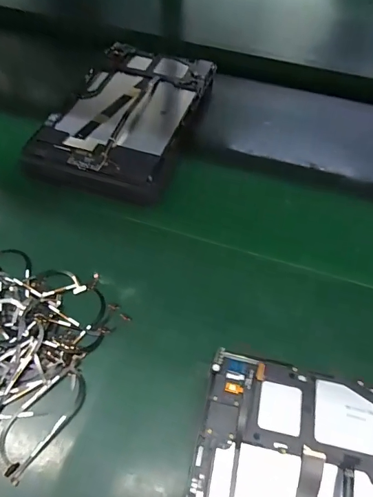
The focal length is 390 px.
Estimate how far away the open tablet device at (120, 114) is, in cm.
47.6
